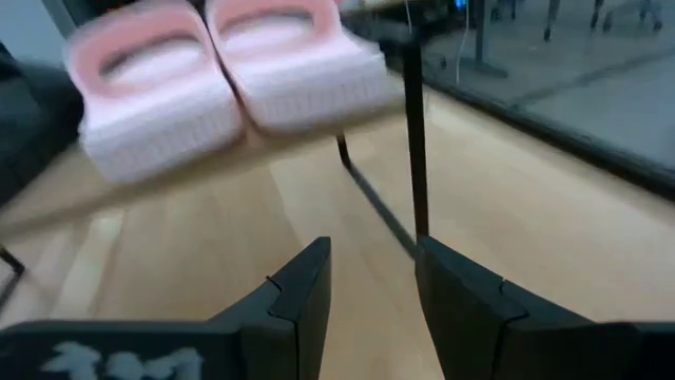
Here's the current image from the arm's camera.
Horizontally, the light pink slide located at x=162, y=116 is offset from the gripper to the left.
Looking down the gripper's axis, the fingertips are behind the light pink slide located at x=162, y=116 by 0.091 m.
